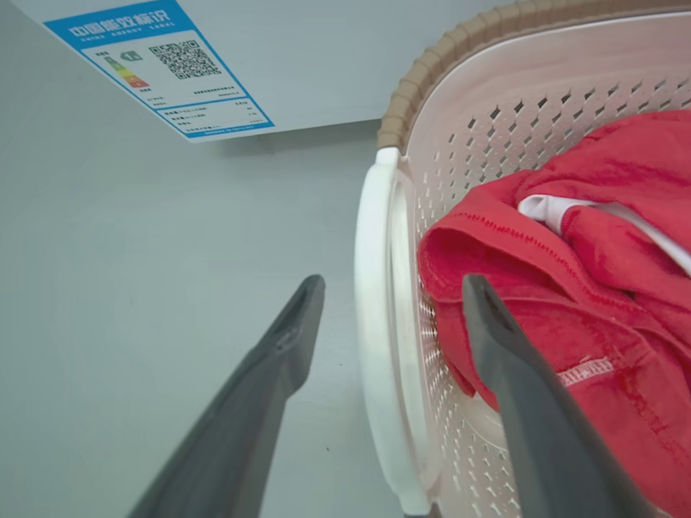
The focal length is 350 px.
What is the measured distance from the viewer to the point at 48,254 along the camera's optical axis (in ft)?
1.073

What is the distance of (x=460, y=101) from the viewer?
15.9cm

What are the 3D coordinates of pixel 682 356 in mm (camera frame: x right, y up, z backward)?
(141, -41, -125)

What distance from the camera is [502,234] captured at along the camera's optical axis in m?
0.145

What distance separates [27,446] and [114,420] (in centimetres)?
7.8

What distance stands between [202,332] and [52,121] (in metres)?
0.261

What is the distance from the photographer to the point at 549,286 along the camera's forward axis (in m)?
0.140

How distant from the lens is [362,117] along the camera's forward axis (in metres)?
0.273

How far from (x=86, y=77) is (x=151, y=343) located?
0.887 ft

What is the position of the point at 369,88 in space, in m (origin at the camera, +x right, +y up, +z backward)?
(0.017, 0.117, -0.243)

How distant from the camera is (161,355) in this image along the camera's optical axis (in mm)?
285

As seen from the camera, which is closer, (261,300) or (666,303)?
(666,303)

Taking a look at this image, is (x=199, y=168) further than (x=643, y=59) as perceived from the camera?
Yes

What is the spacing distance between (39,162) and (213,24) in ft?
0.858

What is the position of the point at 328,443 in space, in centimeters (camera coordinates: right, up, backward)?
(-1.2, -13.1, -24.5)

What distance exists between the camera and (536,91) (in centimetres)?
16.0

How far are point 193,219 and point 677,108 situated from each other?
33.3 cm

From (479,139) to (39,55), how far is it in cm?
45.2

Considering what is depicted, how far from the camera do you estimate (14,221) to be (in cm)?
34.3

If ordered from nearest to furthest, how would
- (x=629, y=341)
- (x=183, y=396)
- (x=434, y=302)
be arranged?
1. (x=629, y=341)
2. (x=434, y=302)
3. (x=183, y=396)

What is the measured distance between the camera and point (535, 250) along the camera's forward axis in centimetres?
14.1

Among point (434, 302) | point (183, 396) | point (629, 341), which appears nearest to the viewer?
point (629, 341)

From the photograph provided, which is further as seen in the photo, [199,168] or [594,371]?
[199,168]
